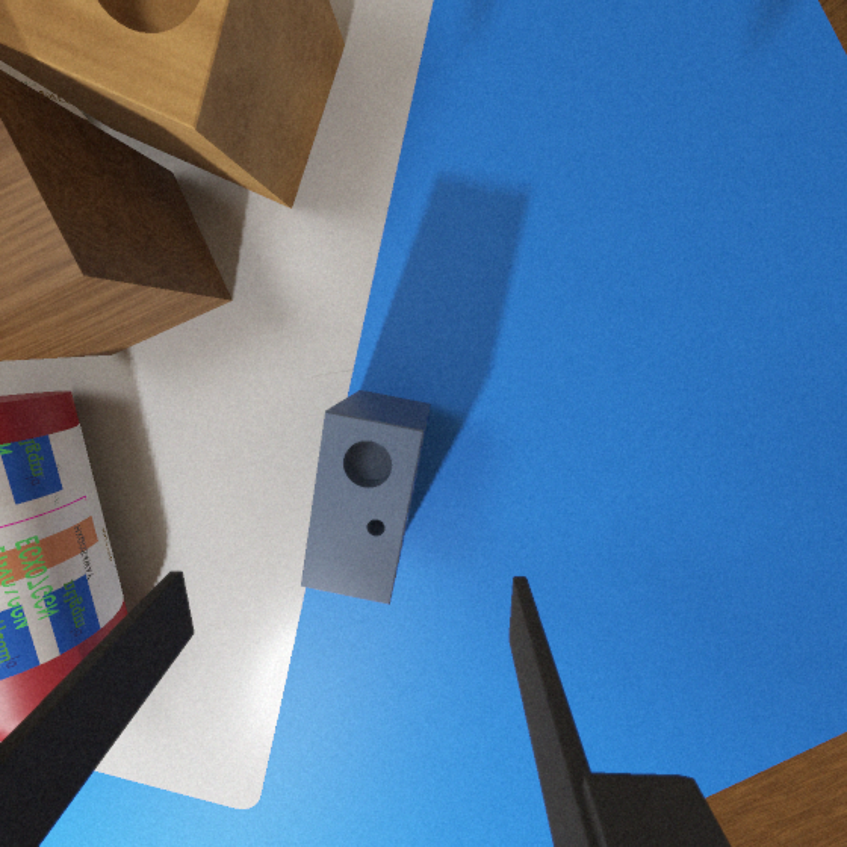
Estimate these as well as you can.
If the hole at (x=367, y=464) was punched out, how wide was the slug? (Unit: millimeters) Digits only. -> 17
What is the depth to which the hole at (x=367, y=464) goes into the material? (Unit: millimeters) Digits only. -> 8
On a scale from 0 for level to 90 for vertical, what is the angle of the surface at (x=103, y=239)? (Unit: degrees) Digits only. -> 90
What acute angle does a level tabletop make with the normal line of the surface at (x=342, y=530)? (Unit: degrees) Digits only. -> 90
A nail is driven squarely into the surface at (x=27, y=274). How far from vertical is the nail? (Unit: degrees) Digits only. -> 0
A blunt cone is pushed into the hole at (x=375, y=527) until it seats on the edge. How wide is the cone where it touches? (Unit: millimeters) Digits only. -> 6
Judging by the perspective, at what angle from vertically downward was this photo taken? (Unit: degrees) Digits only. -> 12
